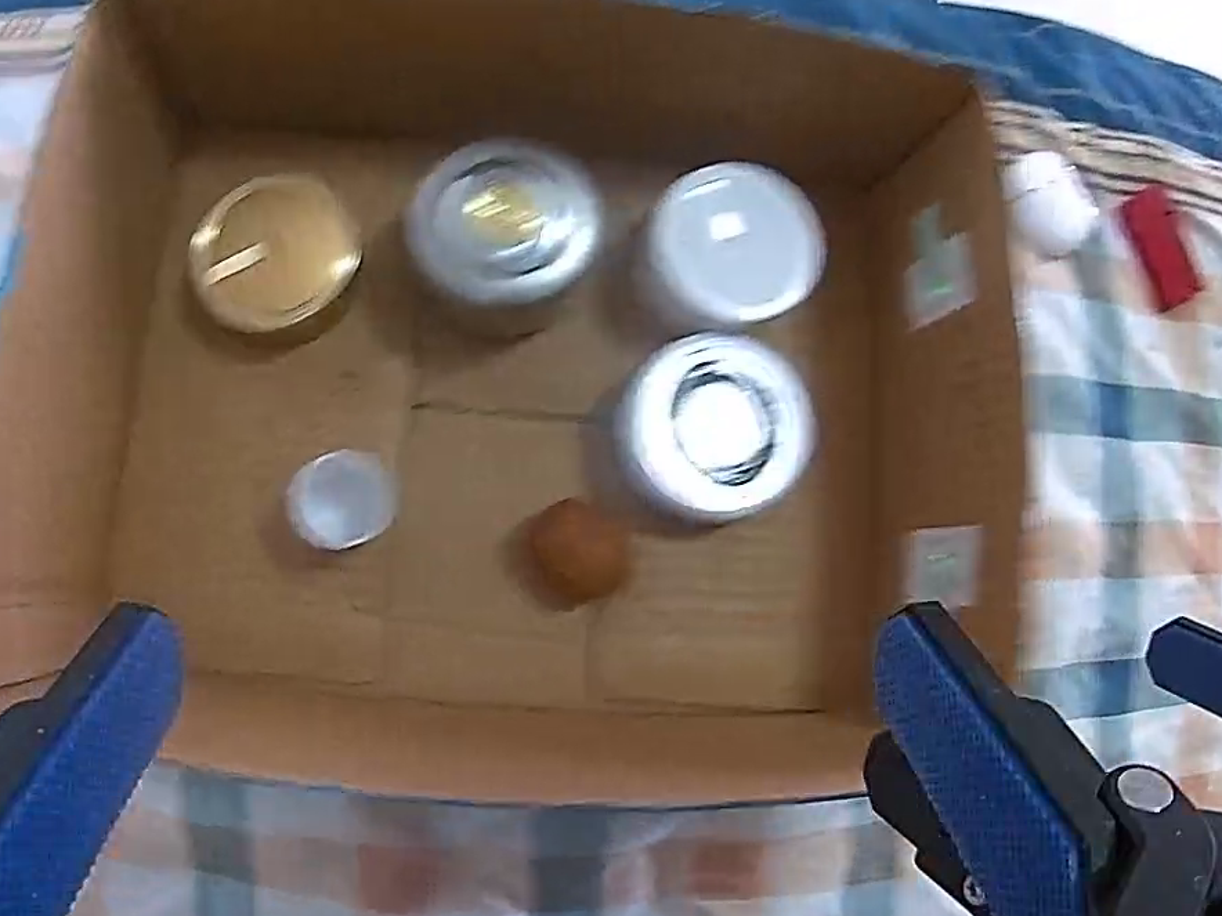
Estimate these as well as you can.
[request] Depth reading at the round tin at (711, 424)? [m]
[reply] The camera is 0.313 meters from the round tin at (711, 424).
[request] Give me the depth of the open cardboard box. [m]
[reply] The camera is 0.267 meters from the open cardboard box.
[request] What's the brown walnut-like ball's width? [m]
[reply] Around 0.041 meters across.
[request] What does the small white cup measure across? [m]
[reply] I'd put it at 0.039 meters.
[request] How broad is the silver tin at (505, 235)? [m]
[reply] I'd put it at 0.072 meters.
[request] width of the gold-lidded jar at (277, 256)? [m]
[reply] About 0.067 meters across.
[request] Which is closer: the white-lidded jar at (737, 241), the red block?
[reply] The closer one is the white-lidded jar.
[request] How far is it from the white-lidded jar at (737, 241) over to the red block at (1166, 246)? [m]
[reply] Roughly 0.289 meters.
